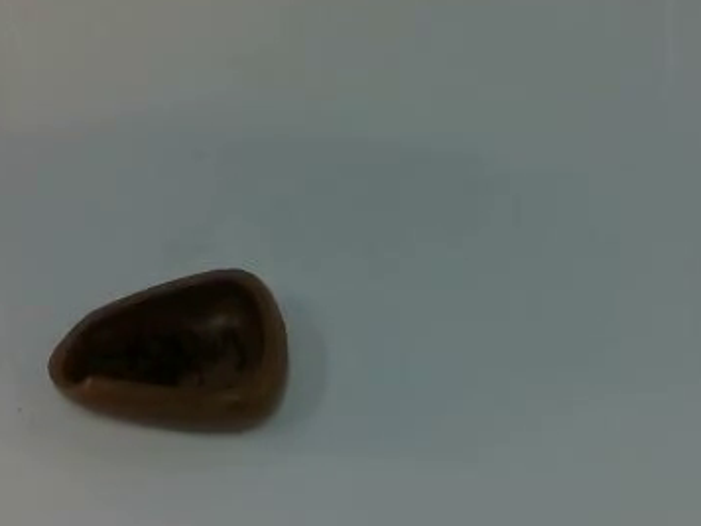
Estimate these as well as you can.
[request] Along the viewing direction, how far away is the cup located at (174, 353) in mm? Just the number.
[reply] 505
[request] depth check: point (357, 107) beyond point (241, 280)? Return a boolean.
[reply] True
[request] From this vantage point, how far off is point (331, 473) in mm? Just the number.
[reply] 465
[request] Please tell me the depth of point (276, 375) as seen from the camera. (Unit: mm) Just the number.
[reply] 474
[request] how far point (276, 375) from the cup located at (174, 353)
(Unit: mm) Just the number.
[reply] 55
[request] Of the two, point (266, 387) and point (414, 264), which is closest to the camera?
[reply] point (266, 387)
